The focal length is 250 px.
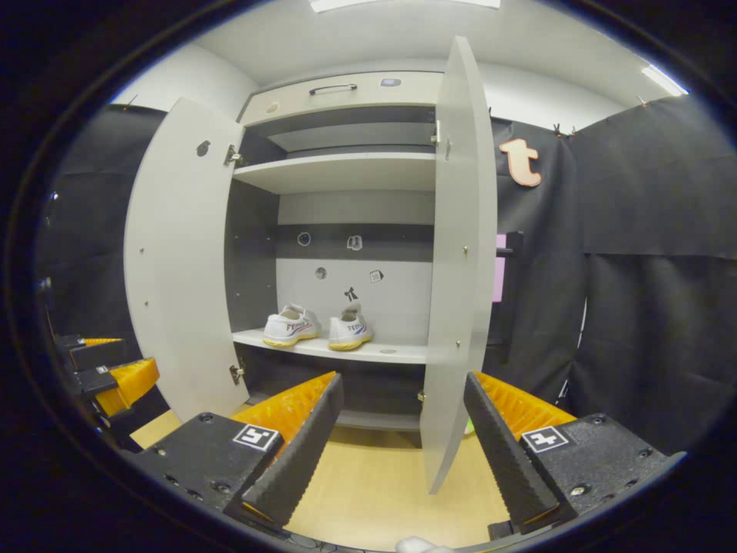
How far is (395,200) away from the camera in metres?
0.703

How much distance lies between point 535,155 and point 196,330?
1.394 m

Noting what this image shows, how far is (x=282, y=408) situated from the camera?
0.101 meters

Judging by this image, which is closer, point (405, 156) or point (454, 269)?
point (454, 269)

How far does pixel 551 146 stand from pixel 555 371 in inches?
49.34

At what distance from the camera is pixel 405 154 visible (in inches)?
16.82

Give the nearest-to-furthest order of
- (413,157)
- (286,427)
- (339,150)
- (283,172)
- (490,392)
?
(286,427) < (490,392) < (413,157) < (283,172) < (339,150)

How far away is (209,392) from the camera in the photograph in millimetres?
403

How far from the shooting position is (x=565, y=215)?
0.787 metres

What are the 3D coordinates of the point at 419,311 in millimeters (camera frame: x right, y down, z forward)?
(153, 120, 723)

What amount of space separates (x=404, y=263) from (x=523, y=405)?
0.644 meters

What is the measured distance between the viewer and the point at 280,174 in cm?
53.1

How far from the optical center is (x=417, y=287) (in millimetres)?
717

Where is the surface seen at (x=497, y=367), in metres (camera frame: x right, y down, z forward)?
(0.567, 0.465, 0.918)

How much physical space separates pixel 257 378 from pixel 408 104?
2.829ft

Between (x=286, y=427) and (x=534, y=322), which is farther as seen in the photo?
(x=534, y=322)

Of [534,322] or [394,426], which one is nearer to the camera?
[394,426]

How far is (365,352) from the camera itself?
0.510 meters

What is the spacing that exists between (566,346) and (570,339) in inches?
1.72

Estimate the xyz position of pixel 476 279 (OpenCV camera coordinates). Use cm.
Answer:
(8.1, 0.2, 17.3)

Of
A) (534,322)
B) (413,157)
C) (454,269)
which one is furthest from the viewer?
(534,322)

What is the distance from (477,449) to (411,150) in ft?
3.320

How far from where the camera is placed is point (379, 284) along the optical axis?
0.737 meters
